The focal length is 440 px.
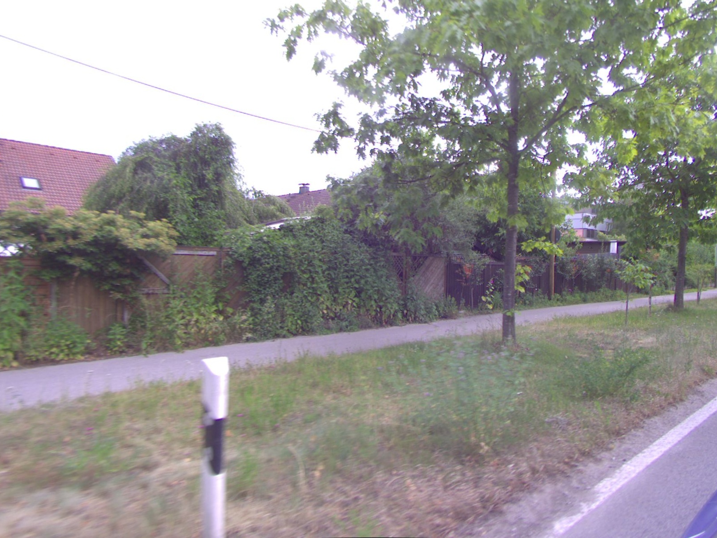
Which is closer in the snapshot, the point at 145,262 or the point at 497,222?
the point at 145,262

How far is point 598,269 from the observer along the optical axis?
20478 mm

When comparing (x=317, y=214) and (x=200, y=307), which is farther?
(x=317, y=214)

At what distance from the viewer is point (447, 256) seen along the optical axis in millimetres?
13423

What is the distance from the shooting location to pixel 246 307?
33.8ft

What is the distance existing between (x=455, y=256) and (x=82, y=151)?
26837mm

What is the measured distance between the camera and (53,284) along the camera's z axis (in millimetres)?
8067

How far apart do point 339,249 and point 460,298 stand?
5.21 m

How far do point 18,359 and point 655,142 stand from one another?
10093mm

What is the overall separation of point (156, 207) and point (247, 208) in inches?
106

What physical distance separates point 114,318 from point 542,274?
15403 millimetres

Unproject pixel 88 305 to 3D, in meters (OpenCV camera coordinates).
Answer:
(-4.96, 0.65, 8.42)

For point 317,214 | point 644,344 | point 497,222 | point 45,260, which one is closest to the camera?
point 644,344

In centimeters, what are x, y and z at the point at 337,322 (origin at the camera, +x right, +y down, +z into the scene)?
(-50, 123, 1070)

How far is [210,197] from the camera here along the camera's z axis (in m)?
12.3

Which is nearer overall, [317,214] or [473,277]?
[317,214]

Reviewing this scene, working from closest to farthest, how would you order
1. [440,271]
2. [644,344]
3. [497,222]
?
[644,344]
[440,271]
[497,222]

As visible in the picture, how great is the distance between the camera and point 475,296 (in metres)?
15.4

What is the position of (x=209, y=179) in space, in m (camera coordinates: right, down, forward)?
(-3.95, -2.28, 11.97)

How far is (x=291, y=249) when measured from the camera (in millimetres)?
10863

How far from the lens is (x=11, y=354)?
7.17 meters

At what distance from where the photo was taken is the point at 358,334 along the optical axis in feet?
32.4

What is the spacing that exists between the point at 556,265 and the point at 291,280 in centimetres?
1289
